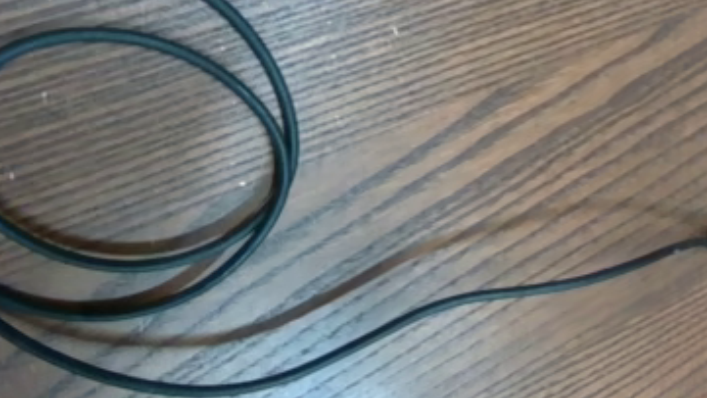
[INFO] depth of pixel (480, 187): 9 inches.
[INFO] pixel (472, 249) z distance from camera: 9 inches.
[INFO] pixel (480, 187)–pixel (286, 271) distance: 3 inches.
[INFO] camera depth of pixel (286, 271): 9 inches.
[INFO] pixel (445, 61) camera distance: 8 inches.
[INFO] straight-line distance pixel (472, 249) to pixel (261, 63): 4 inches.
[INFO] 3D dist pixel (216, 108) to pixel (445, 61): 3 inches.
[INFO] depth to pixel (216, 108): 8 inches.
